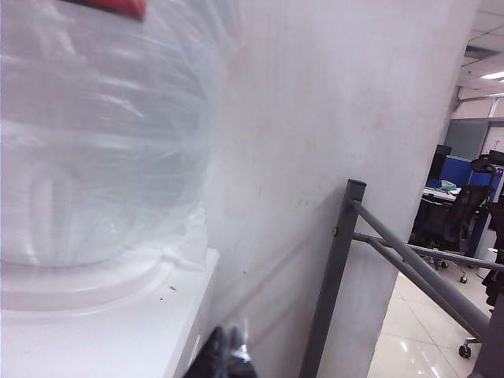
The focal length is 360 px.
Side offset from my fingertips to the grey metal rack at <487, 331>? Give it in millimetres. Right by 112 mm.
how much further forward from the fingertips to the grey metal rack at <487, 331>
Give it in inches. About 1.7 in.
